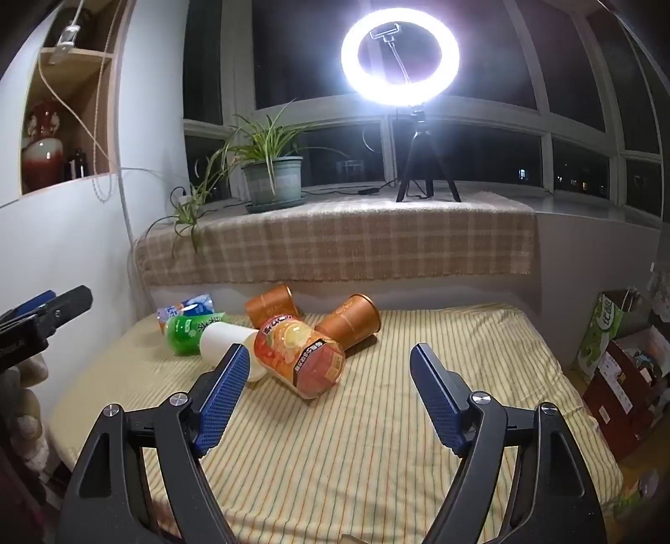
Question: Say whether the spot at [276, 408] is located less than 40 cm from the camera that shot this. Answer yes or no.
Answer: yes

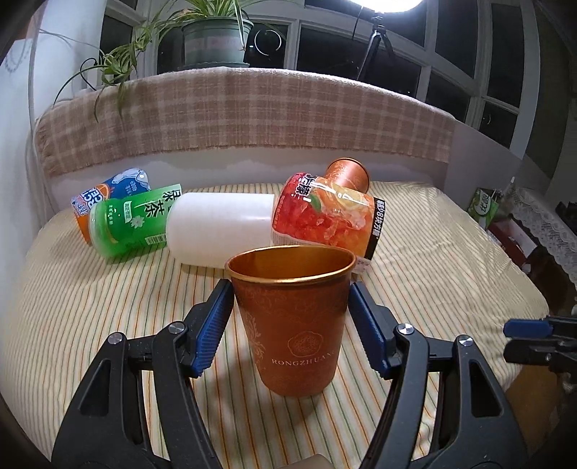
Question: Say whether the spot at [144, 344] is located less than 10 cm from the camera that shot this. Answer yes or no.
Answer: yes

